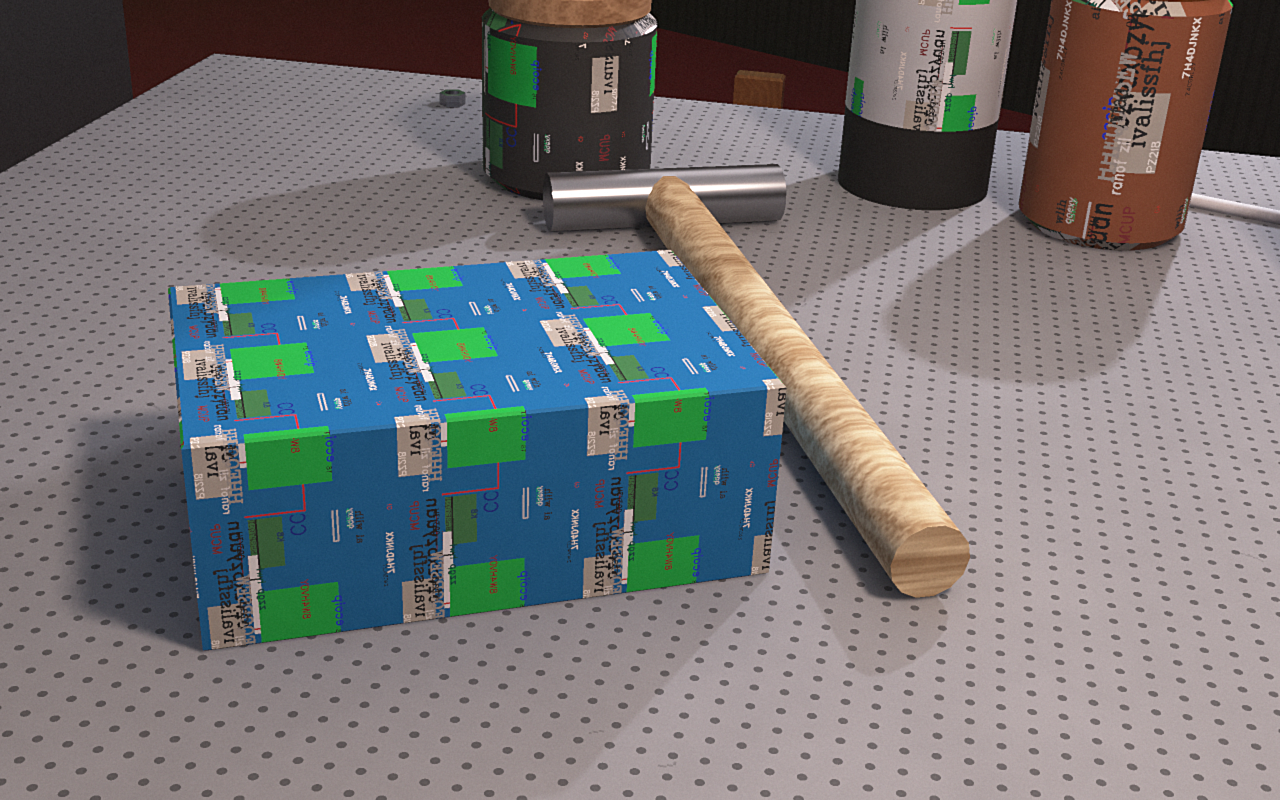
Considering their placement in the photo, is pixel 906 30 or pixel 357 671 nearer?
pixel 357 671

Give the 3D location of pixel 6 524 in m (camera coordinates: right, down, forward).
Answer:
(-0.193, 0.038, 0.472)

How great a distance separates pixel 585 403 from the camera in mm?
420

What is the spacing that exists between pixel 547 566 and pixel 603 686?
43 mm

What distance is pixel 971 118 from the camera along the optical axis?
0.739 metres

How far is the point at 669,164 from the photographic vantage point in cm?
80.2

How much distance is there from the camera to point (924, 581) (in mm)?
453

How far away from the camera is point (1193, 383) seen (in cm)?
59.5

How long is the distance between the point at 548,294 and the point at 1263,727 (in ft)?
0.788

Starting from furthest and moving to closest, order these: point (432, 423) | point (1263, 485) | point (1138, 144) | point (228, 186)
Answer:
point (228, 186), point (1138, 144), point (1263, 485), point (432, 423)

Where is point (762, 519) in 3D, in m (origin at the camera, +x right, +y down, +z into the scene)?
(0.036, 0.035, 0.454)

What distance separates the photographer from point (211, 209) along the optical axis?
0.717 metres

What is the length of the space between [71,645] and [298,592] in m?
0.063

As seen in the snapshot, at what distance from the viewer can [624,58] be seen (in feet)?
2.351

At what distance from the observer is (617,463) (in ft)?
1.412

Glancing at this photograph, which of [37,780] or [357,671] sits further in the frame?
[357,671]

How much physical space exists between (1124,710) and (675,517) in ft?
0.436
